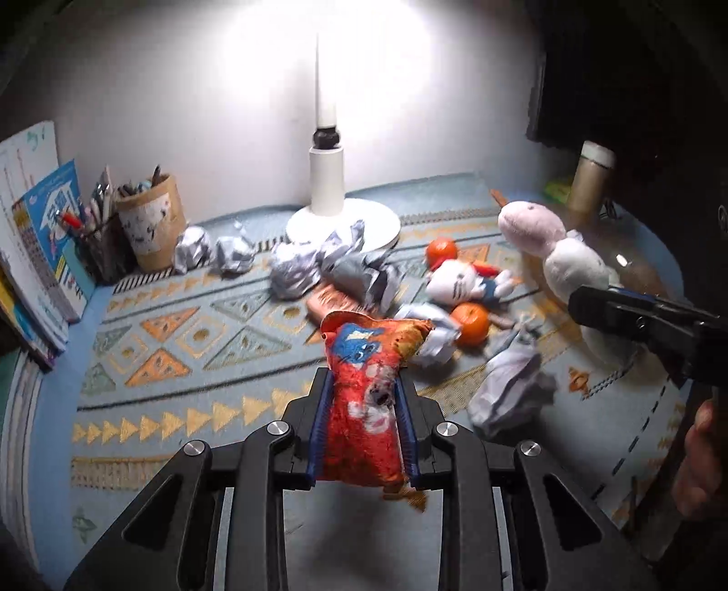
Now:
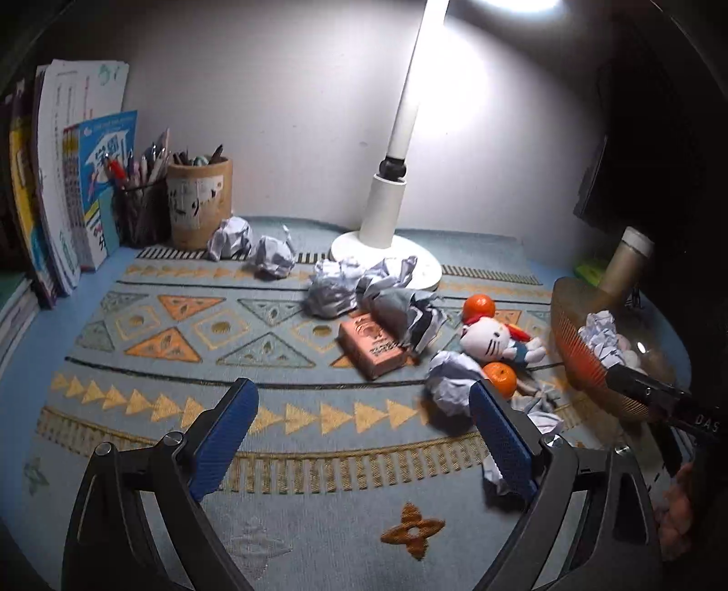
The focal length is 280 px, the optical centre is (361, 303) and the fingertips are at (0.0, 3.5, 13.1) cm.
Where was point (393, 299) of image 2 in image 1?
[347, 266]
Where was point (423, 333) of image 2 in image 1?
[383, 292]
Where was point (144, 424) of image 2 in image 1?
[157, 444]
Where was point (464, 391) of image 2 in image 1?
[433, 340]
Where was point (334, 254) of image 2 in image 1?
[289, 235]
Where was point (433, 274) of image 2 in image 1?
[390, 229]
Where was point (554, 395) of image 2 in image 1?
[534, 324]
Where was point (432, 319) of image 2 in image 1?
[389, 277]
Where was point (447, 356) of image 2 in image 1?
[408, 311]
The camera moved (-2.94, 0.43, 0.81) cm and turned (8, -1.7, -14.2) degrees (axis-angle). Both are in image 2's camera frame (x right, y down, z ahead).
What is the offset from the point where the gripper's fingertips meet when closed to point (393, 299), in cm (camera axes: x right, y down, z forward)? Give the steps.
Same point in image 1: (347, 266)
Lens distortion: small
Without the rotation = (347, 266) rotated by (-8, 1.7, 14.2) degrees = (360, 304)
Shift in x = 360 - 393 = -33 px
Pixels from centre = 360 - 361 = -1 px
Depth = (focal length · move right - pixels from centre · move ahead) / shift = (280 · (-2.94) - (-1) · 0.81) / (-33) = (-823.2 - (-0.81)) / (-33) = -822.39 / (-33) = 24.9 cm
Right of the camera = (x - centre x) · depth / focal length = (393 - 361) · 24.9 / 280 = 2.8 cm
Down from the camera = (y - centre y) · depth / focal length = (299 - 303) · 24.9 / 280 = -0.4 cm
From the fingertips = (right, down, depth) - fingertips = (2.8, -0.4, 24.9) - (0.0, 3.5, 13.1) = (2.8, -3.9, 11.8) cm
Between the fingers? no
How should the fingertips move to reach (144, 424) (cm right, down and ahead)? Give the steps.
Same point in image 1: (157, 444)
Lens distortion: too large to triangulate
Depth by eye ≈ 14.7 cm
Right of the camera ≈ -16.2 cm
Down from the camera ≈ 9.0 cm
From the fingertips = (right, down, depth) - fingertips = (-16.2, 9.0, 14.7) - (0.0, 3.5, 13.1) = (-16.2, 5.5, 1.6) cm
Between the fingers? no
